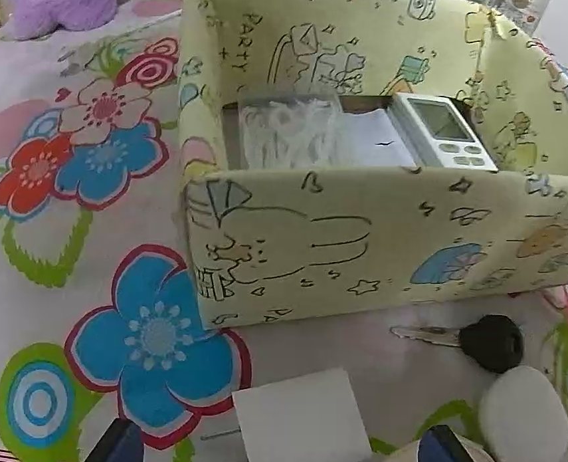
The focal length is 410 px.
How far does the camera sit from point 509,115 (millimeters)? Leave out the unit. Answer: 221
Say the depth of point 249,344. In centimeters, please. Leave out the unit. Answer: 17.6
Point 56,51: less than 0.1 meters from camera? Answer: No
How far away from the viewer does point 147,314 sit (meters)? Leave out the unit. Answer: 0.180
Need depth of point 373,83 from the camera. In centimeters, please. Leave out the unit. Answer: 24.8
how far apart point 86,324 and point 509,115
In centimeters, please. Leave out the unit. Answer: 26.5
